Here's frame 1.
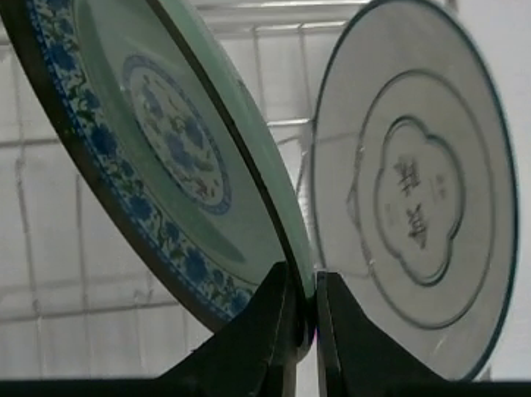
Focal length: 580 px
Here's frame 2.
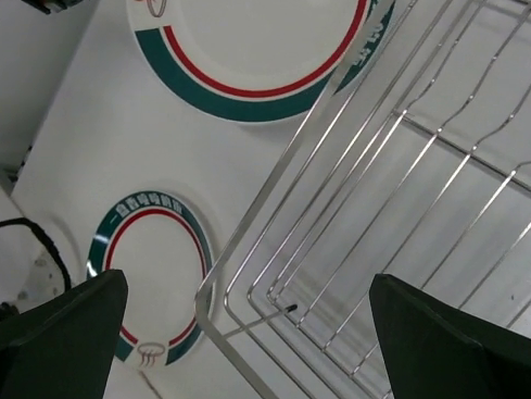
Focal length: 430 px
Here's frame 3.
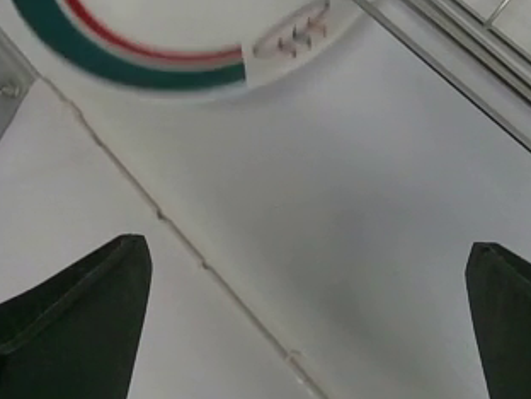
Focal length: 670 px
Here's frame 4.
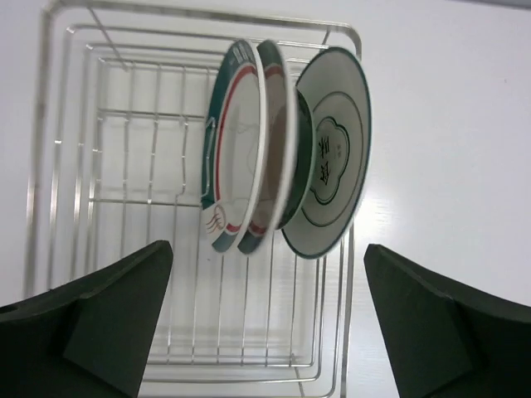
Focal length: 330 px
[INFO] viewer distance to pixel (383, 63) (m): 0.442
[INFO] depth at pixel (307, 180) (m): 0.286
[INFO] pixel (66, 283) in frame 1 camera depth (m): 0.393
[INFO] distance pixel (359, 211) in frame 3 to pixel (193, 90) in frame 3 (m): 0.111
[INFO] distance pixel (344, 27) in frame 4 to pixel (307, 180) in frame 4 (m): 0.177
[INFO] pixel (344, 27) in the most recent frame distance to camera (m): 0.336
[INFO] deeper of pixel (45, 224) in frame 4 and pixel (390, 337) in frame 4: pixel (45, 224) in frame 4
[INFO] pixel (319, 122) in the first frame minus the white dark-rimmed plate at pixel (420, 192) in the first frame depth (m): 0.077
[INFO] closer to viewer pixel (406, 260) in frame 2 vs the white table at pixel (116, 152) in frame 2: pixel (406, 260) in frame 2
